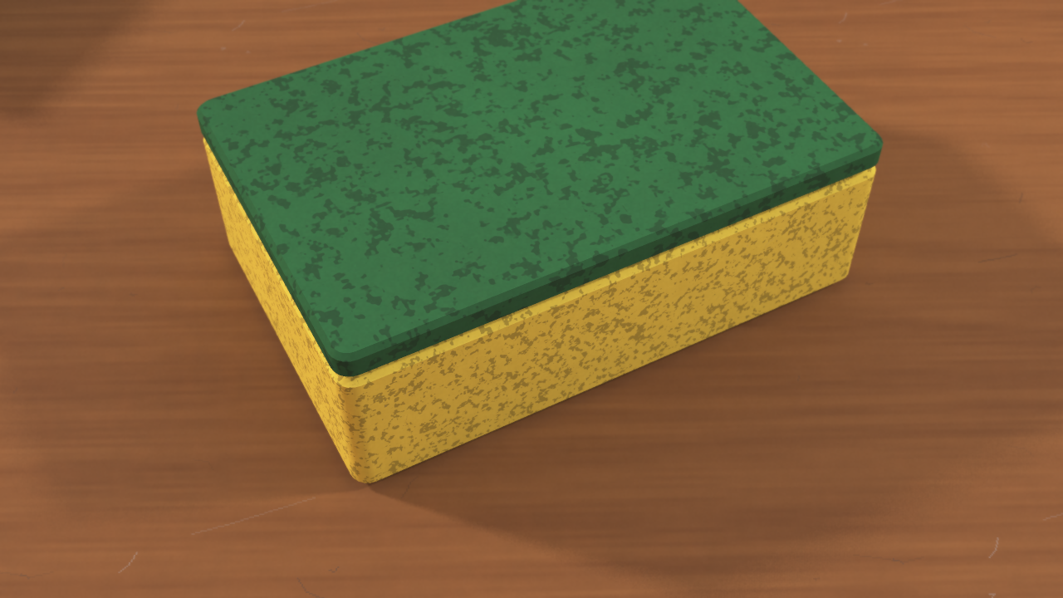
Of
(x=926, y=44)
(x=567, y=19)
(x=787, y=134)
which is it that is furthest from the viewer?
(x=926, y=44)

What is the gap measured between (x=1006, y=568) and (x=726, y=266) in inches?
2.90

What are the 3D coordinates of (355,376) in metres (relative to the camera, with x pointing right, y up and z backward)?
(-0.029, -0.013, -0.221)

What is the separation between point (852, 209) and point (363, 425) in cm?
10.5

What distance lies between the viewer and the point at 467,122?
25.3 centimetres

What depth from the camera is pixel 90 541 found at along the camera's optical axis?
0.237 metres

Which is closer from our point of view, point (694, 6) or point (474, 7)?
point (694, 6)

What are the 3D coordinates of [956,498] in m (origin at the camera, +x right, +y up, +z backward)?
(0.078, -0.037, -0.243)

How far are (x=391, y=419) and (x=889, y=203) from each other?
0.421 ft

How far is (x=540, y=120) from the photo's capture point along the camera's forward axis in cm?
25.3

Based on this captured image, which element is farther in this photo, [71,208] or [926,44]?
[926,44]

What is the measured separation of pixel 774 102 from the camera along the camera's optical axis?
0.256 metres

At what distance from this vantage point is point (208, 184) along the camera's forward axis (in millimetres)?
297

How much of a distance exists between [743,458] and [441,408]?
0.058 metres

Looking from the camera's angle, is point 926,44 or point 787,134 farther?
point 926,44

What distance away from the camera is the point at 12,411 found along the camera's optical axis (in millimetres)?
256

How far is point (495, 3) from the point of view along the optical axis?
342 mm

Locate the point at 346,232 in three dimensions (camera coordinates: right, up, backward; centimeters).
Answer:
(-3.3, 1.2, -23.3)

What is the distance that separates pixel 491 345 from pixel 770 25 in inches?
5.79

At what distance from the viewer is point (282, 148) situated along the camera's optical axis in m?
0.248

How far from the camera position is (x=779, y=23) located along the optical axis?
336 mm

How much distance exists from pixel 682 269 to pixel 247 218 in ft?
0.268

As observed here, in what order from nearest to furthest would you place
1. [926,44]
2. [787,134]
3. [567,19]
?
1. [787,134]
2. [567,19]
3. [926,44]
